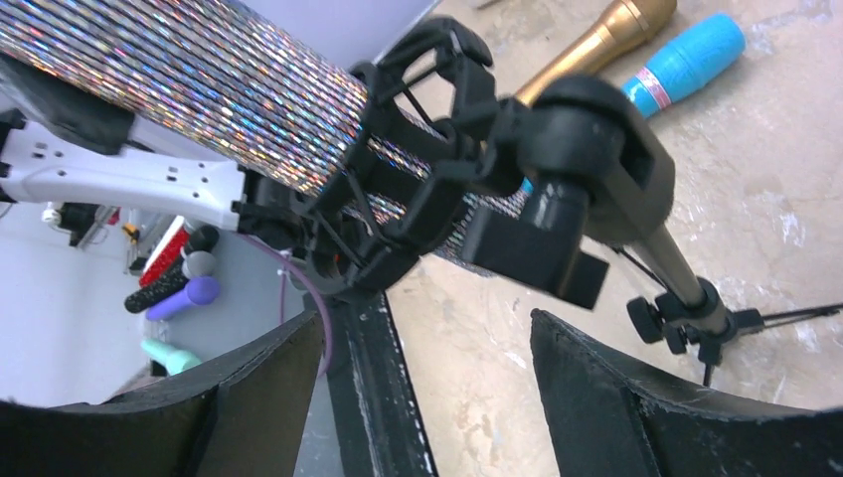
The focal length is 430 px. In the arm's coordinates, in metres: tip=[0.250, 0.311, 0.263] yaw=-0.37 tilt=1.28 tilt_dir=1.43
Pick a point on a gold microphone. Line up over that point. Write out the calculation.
Gold microphone: at (630, 22)
Going straight down, the gripper lands at: (616, 376)
Error right in the image ≈ 0.069 m
Error up in the image ≈ 0.283 m
Image right, in the arm's axes = (cos(yaw), sin(yaw)) = (cos(-0.37), sin(-0.37)) = (0.932, -0.362)
Image up, in the arm's axes = (-sin(yaw), cos(yaw)) = (0.362, 0.932)
Move = error right × image right + error up × image up = 0.069 × (0.932, -0.362) + 0.283 × (0.362, 0.932) = (0.167, 0.239) m
New position = tip + move = (0.250, 0.311) + (0.167, 0.239) = (0.417, 0.550) m
Length of the move = √(0.167² + 0.239²) = 0.292 m
Already lined up (within 0.02 m)? 0.292 ≥ 0.02, so no
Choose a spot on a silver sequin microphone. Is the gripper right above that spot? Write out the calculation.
Silver sequin microphone: at (185, 60)
Going straight down, the gripper lands at: (616, 376)
Error right in the image ≈ 0.002 m
Error up in the image ≈ 0.043 m
Image right, in the arm's axes = (cos(yaw), sin(yaw)) = (cos(-0.37), sin(-0.37)) = (0.932, -0.362)
Image up, in the arm's axes = (-sin(yaw), cos(yaw)) = (0.362, 0.932)
Move = error right × image right + error up × image up = 0.002 × (0.932, -0.362) + 0.043 × (0.362, 0.932) = (0.017, 0.039) m
New position = tip + move = (0.250, 0.311) + (0.017, 0.039) = (0.267, 0.350) m
Length of the move = √(0.017² + 0.039²) = 0.043 m
Lined up (within 0.02 m)? 0.043 ≥ 0.02, so no
